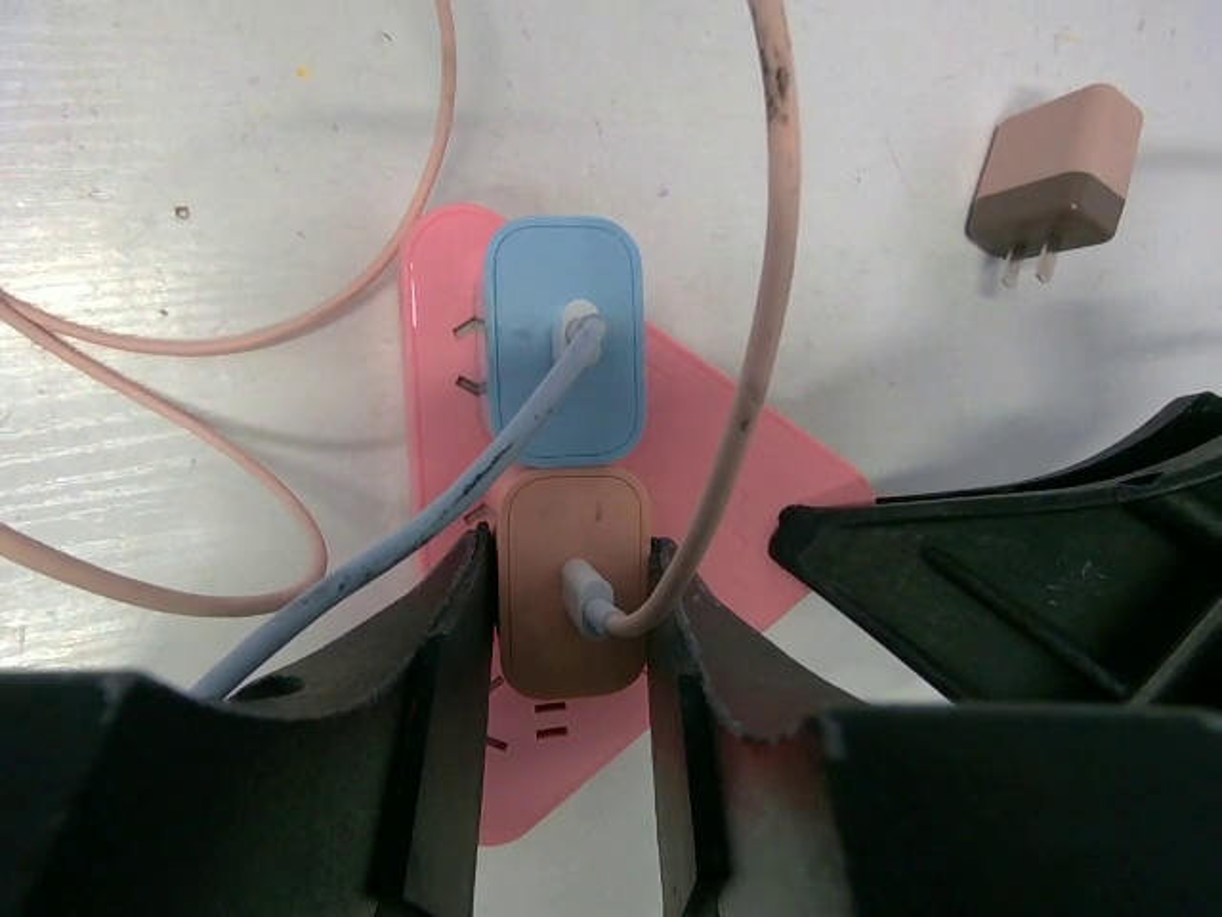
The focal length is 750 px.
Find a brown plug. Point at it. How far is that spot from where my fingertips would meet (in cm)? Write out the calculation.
Where the fingertips would meet: pixel (578, 552), depth ≈ 14.9 cm
Brown plug: pixel (1058, 167), depth ≈ 23.3 cm
Forward = object depth − fingertip depth = 23.3 − 14.9 = 8.4 cm
Right of the fingertips ≈ 14.8 cm
Down from the fingertips ≈ -11.1 cm
Total distance = √(forward² + right² + down²) = √(8.4² + 14.8² + (-11.1)²) = 20.3 cm
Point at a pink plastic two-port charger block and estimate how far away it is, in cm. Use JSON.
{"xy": [545, 746], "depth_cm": 17.3}
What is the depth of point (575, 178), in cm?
19.4
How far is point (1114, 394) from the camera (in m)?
0.288
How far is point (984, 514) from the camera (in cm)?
16.4
